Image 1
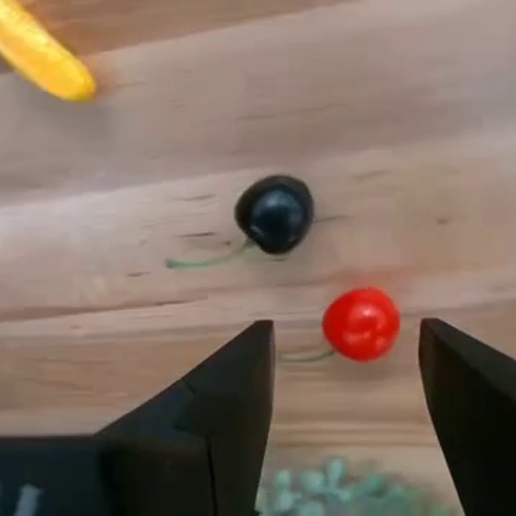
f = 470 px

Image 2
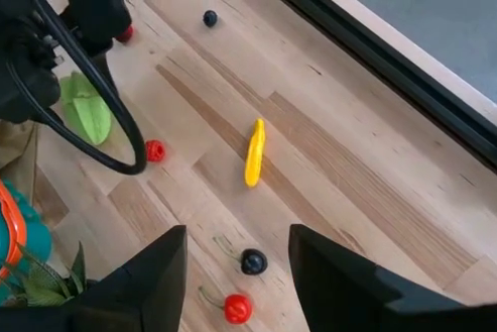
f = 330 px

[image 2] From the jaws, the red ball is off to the left as seen in the photo.
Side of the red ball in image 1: right.
